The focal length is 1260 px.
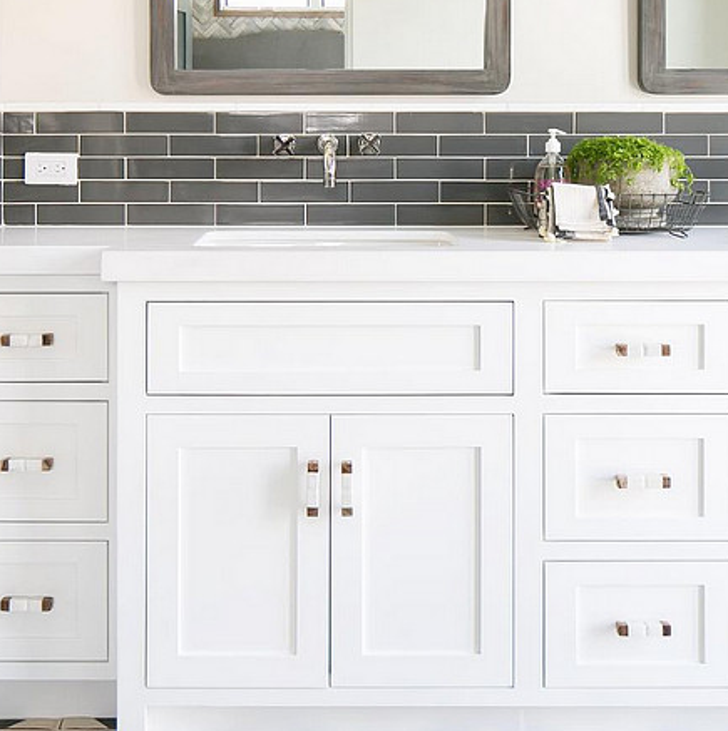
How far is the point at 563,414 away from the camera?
226 centimetres

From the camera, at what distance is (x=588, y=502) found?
2.28 meters

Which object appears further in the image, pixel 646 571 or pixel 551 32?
pixel 551 32

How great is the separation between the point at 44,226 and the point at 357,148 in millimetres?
728

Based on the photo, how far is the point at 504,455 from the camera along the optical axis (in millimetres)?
2256

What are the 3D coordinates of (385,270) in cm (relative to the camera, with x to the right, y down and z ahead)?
(4, -17, 219)

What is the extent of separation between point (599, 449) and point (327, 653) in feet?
2.00

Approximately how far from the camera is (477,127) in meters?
2.81

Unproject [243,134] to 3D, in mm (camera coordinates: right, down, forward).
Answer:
(-271, -519, 2809)

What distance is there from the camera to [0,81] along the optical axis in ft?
9.15

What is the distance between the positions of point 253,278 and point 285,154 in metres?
0.69

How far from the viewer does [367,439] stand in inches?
88.6

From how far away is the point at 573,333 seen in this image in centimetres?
224

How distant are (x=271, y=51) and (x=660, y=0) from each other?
2.83 ft

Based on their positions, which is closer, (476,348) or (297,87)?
(476,348)

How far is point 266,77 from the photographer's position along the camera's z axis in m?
2.76

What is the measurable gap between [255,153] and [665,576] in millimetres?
1273

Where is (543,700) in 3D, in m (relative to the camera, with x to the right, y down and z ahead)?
(0.32, 0.60, 2.32)

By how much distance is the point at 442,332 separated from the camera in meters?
2.23

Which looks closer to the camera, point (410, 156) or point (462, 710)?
point (462, 710)

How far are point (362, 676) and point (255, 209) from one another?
1086mm
